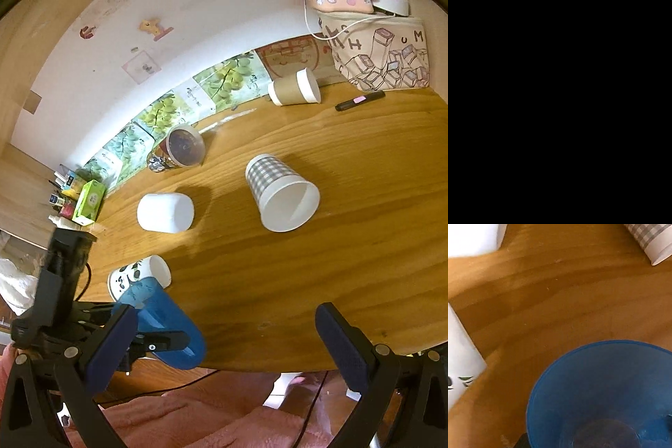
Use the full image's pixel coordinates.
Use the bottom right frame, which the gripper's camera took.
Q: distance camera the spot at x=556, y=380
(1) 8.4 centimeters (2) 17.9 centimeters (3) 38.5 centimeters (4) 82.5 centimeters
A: (1)
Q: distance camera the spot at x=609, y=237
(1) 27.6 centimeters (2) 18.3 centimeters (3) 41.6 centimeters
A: (2)
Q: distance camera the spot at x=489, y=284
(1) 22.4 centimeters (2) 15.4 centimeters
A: (2)
